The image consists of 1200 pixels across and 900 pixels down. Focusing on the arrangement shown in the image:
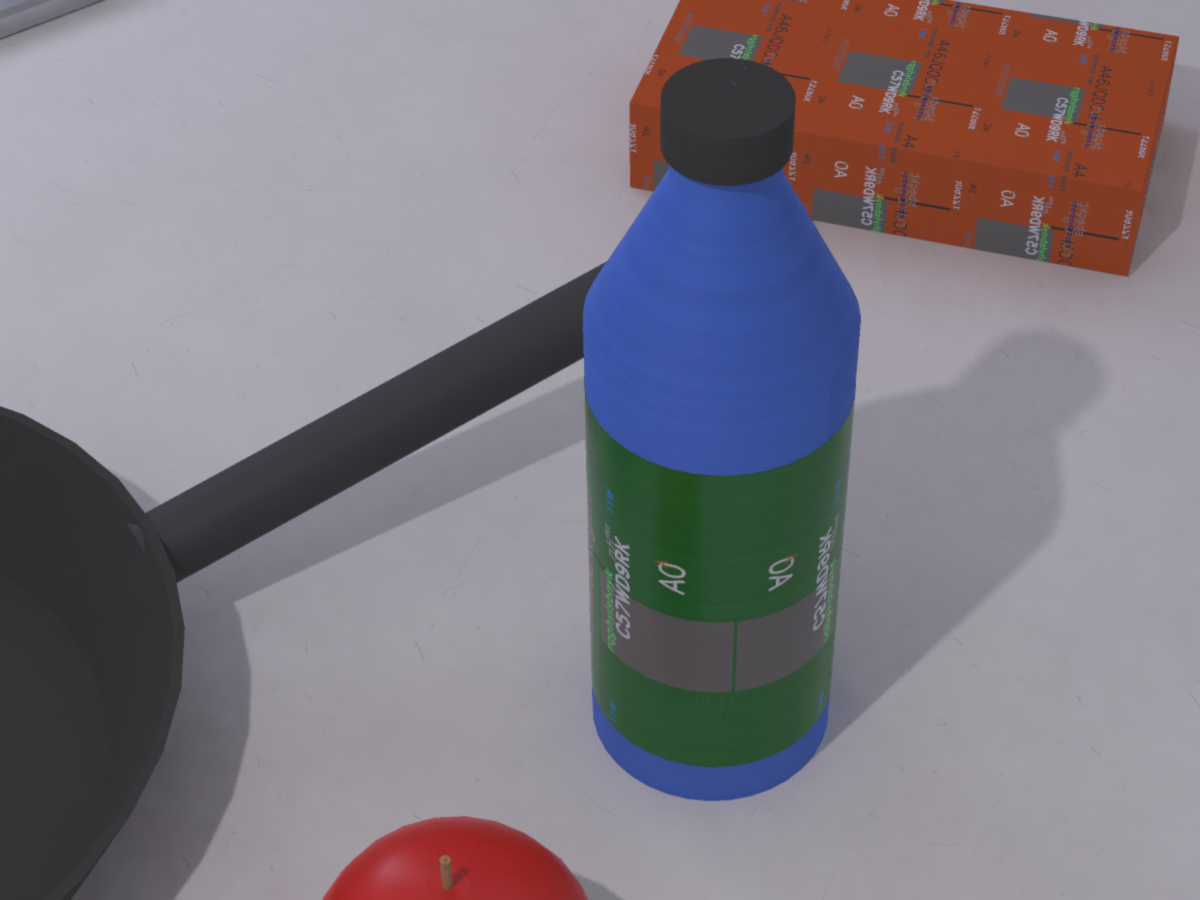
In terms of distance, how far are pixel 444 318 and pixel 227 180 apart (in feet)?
0.361

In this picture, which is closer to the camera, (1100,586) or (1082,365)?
(1100,586)

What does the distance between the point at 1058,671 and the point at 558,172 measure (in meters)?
0.275

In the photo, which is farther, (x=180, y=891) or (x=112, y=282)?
(x=112, y=282)

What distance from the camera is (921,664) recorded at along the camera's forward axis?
0.693m

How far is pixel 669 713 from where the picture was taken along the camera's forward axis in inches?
25.06

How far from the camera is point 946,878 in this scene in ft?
2.101

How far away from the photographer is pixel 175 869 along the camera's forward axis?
0.646 m

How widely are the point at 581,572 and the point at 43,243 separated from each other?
243 mm

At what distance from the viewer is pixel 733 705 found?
24.83 inches

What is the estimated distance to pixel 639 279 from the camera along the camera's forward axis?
55.6 centimetres

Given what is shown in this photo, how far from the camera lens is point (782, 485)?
1.894 feet

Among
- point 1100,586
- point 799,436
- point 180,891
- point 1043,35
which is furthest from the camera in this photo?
point 1043,35

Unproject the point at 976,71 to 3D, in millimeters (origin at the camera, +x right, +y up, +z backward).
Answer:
(130, 131, -833)

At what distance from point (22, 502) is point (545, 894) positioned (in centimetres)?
23.0

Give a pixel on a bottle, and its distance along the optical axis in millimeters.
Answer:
(717,452), 565 millimeters

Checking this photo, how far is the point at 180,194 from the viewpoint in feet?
2.793

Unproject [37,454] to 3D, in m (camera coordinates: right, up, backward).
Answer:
(-0.164, -0.001, -0.703)
